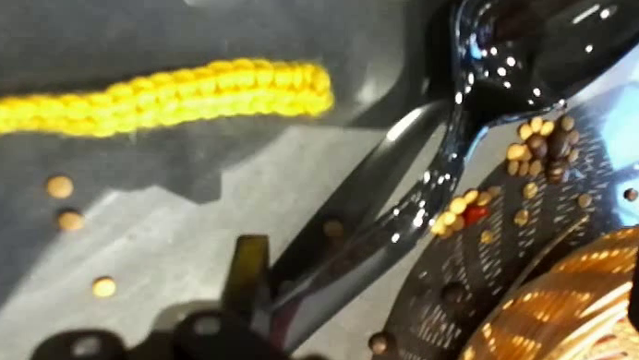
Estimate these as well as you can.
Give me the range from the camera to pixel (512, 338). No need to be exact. 21 centimetres
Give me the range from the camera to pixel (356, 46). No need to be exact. 20 centimetres
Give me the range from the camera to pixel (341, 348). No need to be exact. 24 centimetres
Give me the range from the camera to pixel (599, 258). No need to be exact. 21 centimetres
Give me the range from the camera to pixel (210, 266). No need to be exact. 21 centimetres
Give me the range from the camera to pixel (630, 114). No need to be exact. 25 centimetres
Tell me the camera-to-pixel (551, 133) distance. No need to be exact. 24 centimetres
